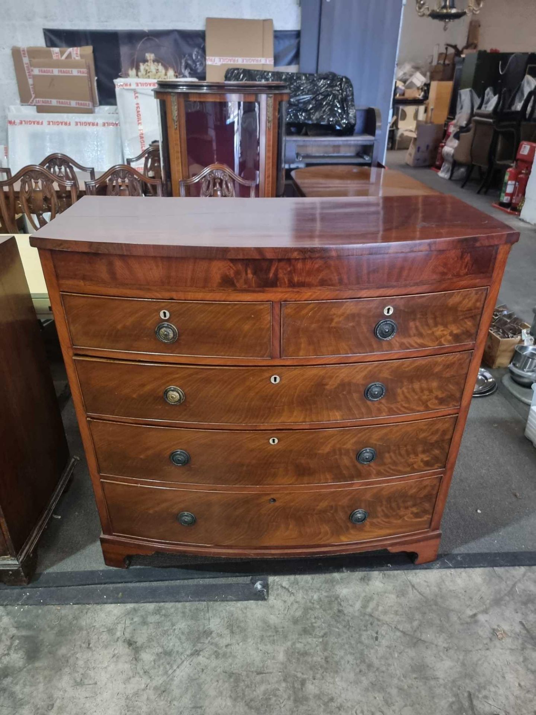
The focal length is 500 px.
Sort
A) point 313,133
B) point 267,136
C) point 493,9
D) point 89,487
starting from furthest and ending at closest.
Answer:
point 493,9 → point 313,133 → point 267,136 → point 89,487

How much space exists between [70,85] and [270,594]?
5388 millimetres

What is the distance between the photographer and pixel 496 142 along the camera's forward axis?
693cm

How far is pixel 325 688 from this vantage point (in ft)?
4.86

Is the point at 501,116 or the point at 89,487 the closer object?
the point at 89,487

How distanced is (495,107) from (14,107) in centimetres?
653

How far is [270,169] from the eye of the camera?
3.38m

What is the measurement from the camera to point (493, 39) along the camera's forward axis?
10375 millimetres

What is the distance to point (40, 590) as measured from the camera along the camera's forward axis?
1.75m

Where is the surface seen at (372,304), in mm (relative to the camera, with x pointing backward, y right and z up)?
(-1299, 272, 139)

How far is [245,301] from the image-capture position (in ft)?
4.15

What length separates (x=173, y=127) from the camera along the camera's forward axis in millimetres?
3135

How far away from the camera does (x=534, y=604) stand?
1.73 meters

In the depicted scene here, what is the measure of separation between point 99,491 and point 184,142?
7.84ft

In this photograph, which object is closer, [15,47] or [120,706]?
[120,706]

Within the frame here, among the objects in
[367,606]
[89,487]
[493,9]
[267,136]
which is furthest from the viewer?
[493,9]

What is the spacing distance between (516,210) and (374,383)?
5971 mm

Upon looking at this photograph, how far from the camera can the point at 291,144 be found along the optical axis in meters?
4.45

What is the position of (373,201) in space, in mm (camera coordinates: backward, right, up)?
(-1640, 346, 514)

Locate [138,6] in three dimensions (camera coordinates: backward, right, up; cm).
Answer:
(-494, -128, 349)

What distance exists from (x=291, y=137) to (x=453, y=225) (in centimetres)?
353

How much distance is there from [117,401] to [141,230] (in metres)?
0.49

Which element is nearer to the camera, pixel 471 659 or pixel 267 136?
pixel 471 659
